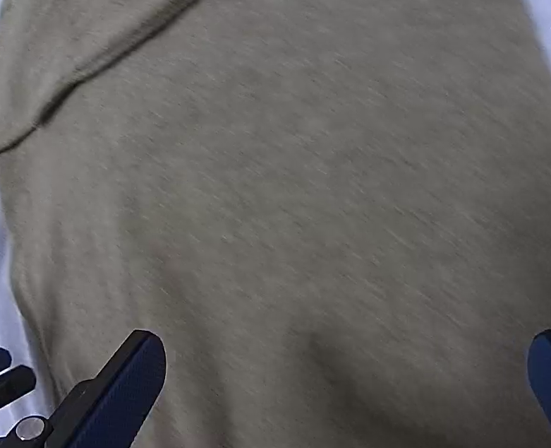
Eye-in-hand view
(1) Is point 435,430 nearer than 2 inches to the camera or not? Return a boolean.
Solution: False
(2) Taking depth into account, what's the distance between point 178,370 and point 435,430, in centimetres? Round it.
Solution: 13 centimetres
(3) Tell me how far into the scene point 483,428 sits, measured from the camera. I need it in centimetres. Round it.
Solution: 12 centimetres
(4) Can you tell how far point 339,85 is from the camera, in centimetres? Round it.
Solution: 15 centimetres
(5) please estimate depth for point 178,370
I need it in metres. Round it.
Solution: 0.21 metres
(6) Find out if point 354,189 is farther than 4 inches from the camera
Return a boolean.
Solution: True
